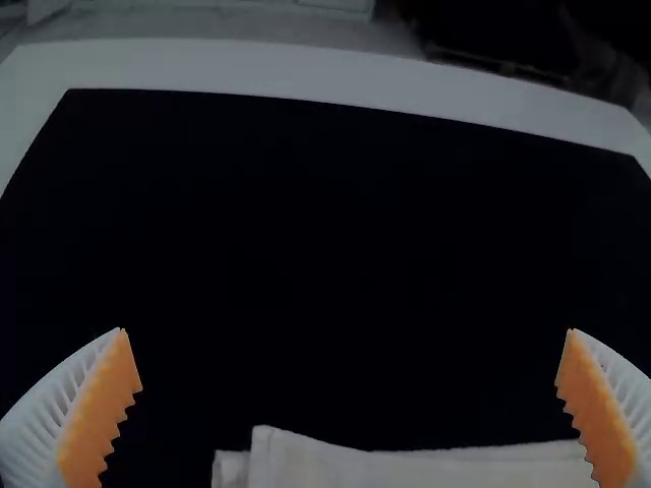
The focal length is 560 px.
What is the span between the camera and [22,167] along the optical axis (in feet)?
1.846

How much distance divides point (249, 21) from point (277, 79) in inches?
96.20

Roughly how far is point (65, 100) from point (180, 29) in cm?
235.7

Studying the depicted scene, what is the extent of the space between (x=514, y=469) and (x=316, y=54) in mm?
806

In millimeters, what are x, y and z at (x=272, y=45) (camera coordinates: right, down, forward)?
(-155, -390, 972)

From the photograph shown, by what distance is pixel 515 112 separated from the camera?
0.947m

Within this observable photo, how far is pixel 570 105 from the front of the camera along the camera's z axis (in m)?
1.059

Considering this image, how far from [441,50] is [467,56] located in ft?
0.518

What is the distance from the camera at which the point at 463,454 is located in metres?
0.404

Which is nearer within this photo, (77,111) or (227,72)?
(77,111)

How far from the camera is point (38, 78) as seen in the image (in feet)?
2.493

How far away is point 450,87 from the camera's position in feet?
3.161

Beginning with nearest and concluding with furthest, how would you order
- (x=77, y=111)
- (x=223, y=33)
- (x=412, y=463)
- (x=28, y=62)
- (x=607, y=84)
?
1. (x=412, y=463)
2. (x=77, y=111)
3. (x=28, y=62)
4. (x=223, y=33)
5. (x=607, y=84)

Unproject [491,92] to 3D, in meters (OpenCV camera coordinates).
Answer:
(0.259, -0.308, 0.998)

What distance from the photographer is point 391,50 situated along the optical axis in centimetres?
299.5

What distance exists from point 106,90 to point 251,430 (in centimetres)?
57.6

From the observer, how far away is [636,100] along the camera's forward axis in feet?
9.601

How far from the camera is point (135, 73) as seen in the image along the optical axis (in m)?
0.807

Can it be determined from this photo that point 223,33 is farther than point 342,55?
Yes

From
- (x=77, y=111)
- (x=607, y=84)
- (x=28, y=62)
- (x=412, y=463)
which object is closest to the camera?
(x=412, y=463)

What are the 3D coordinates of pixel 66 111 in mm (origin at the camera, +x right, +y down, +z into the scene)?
(-406, -201, 666)

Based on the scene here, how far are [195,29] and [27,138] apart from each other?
244.7 centimetres

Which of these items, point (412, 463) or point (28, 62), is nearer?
point (412, 463)
